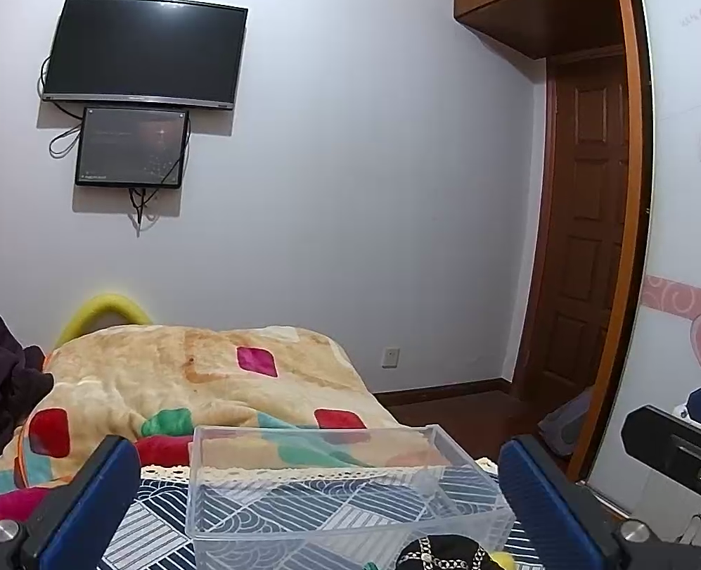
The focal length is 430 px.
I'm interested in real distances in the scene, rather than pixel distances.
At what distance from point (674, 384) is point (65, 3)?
2396mm

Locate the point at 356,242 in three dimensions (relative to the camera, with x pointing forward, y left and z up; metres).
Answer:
(1.848, -0.025, 0.182)

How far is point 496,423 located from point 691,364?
1.17 m

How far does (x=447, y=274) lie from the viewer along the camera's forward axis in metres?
2.12

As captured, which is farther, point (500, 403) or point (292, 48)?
point (500, 403)

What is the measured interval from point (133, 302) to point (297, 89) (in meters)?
1.04

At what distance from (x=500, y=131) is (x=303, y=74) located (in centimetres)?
112.7

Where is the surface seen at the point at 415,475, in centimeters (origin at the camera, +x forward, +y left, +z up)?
(44.3, -7.4, -20.9)

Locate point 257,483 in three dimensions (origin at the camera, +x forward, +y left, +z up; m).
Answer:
(0.402, 0.093, -0.202)

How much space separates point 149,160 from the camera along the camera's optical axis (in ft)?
4.38

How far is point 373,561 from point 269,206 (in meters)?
1.50

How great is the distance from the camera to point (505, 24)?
1.83 metres

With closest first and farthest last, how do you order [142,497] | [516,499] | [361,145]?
1. [516,499]
2. [142,497]
3. [361,145]

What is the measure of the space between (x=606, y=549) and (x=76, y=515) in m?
0.11

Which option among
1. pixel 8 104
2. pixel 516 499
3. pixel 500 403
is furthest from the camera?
pixel 500 403

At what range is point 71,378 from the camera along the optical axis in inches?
26.30

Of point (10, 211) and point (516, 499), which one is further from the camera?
point (10, 211)

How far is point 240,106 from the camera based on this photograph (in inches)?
59.65

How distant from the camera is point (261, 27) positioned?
1483mm

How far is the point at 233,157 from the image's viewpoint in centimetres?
154.3

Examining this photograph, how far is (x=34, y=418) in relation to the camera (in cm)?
55.5

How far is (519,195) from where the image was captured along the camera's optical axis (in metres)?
2.28
